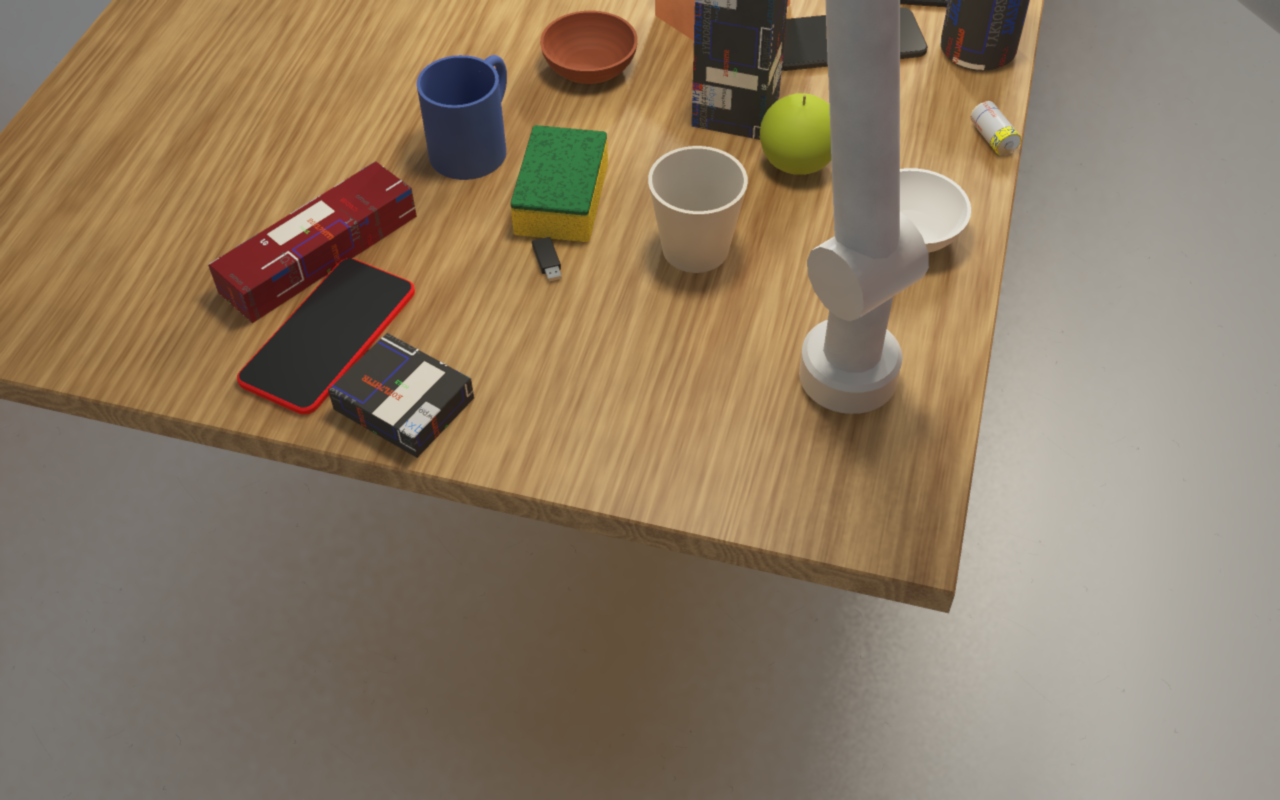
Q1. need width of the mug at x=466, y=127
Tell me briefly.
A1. 7 centimeters, roughly.

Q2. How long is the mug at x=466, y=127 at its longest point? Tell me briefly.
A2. Looks like 11 centimeters.

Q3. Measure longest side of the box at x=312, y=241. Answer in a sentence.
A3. That's around 19 centimeters.

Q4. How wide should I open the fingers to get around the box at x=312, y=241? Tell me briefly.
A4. Something like 6 centimeters.

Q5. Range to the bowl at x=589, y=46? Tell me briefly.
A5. Roughly 139 centimeters from the viewpoint.

